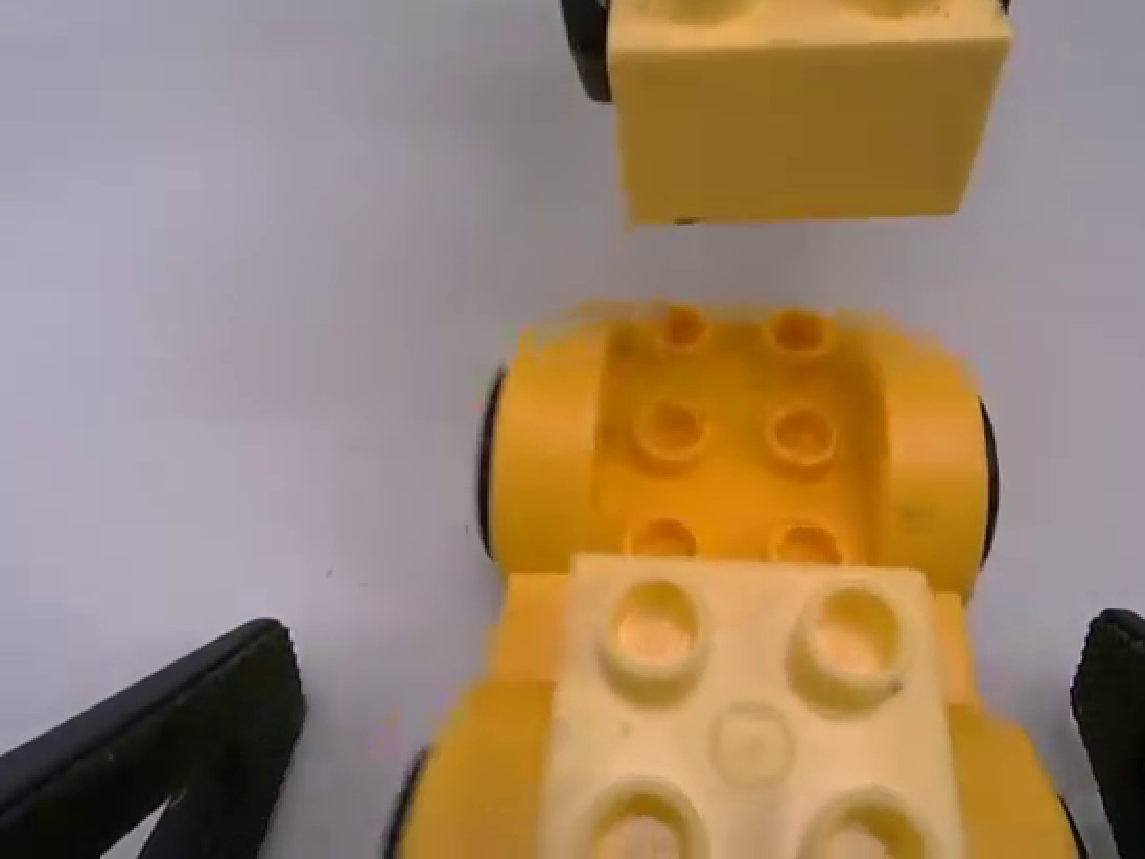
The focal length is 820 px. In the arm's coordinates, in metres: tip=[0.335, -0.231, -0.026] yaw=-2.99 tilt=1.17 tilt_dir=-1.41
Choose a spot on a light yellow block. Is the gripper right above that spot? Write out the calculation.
Light yellow block: at (761, 701)
Spot straight below the gripper: (690, 661)
Offset right in the picture ≈ 0.007 m
Offset up in the picture ≈ -0.014 m
Picture right, in the arm's axes = (cos(yaw), sin(yaw)) = (cos(-2.99), sin(-2.99)) = (-0.989, -0.151)
Picture up, in the arm's axes = (-sin(yaw), cos(yaw)) = (0.151, -0.989)
Move = offset right * picture right + offset up * picture up = 0.007 * (-0.989, -0.151) + (-0.014) * (0.151, -0.989) = (-0.009, 0.013) m
Target = tip + move = (0.335, -0.231) + (-0.009, 0.013) = (0.326, -0.218) m
Length of the move = sqrt((-0.009)^2 + 0.013^2) = 0.016 m
Lined up (within 0.02 m)? 0.016 < 0.02, so yes
